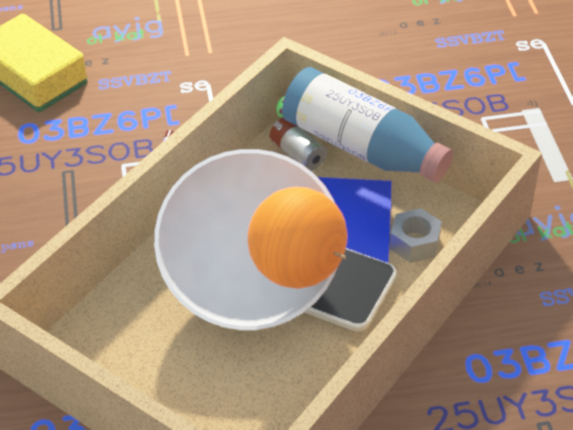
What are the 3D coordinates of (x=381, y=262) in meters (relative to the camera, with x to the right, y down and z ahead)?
(0.078, 0.038, 1.010)

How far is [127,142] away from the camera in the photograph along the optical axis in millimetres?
1133

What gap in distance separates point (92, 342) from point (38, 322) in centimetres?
4.5

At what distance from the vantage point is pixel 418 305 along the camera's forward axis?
91.1cm

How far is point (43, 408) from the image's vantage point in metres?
0.934

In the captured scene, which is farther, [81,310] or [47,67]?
[47,67]

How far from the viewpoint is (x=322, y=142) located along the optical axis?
1.125 m

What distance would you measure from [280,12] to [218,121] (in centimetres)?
24.3

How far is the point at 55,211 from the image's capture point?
1.075 metres

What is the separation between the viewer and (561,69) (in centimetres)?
119.6

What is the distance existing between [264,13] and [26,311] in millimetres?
456

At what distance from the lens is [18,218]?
1.070m

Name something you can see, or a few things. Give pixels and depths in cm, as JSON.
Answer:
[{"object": "battery", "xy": [298, 144], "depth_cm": 109.0}, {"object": "bottle", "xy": [363, 125], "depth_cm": 101.3}]

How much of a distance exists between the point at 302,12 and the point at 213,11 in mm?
90

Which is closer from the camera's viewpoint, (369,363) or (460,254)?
(369,363)

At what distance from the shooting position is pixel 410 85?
118.3 centimetres

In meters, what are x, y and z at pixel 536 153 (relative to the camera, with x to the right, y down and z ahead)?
(0.203, -0.050, 1.008)

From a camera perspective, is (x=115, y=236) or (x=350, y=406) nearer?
(x=350, y=406)
